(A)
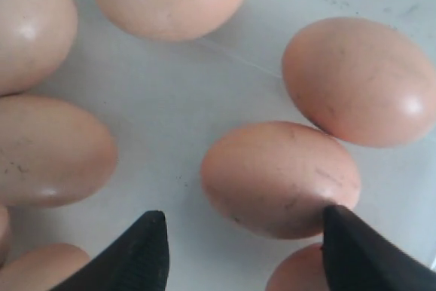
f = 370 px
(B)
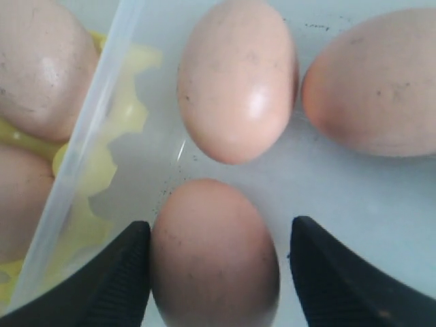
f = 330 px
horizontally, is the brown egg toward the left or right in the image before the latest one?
right

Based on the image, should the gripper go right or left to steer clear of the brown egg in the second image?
left

